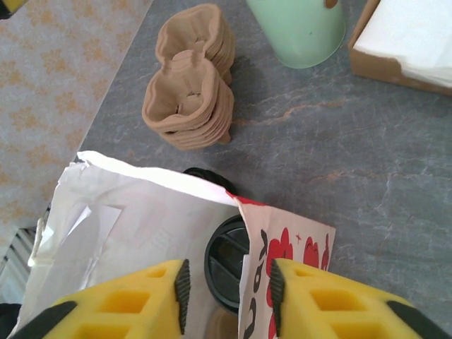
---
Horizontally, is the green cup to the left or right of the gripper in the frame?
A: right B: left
A
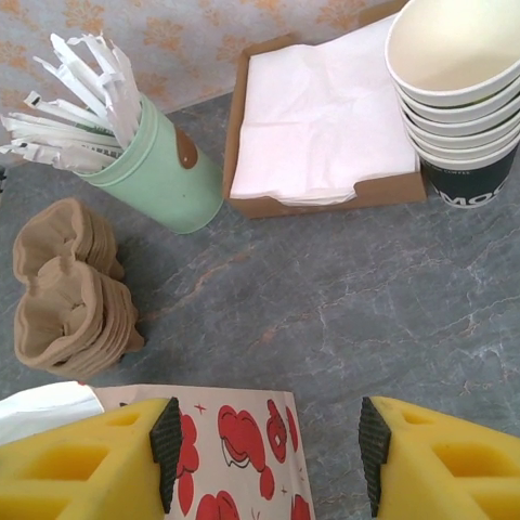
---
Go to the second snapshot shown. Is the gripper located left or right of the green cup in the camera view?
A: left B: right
B
